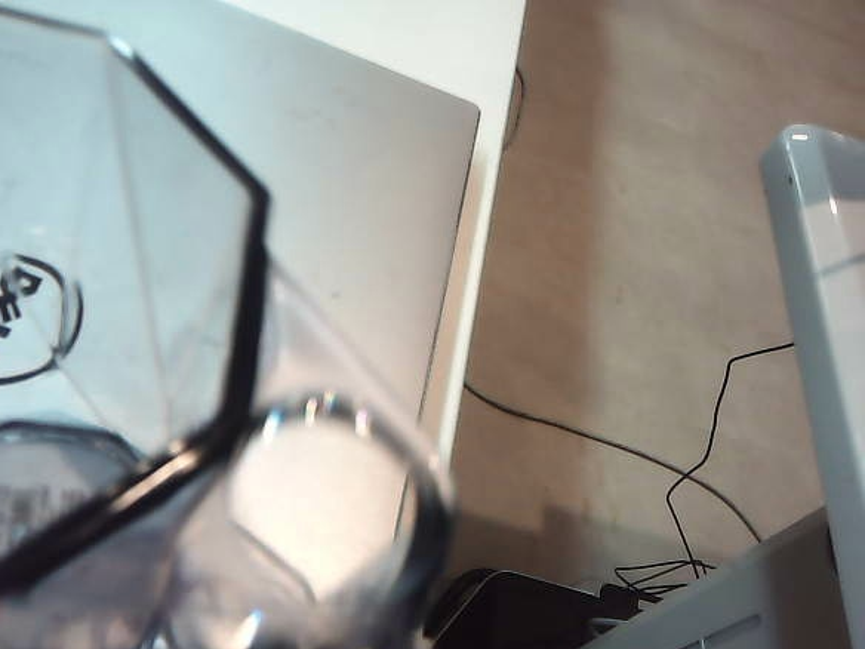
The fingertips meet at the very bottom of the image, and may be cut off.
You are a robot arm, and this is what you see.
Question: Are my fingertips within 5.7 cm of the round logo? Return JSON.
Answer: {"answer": false}

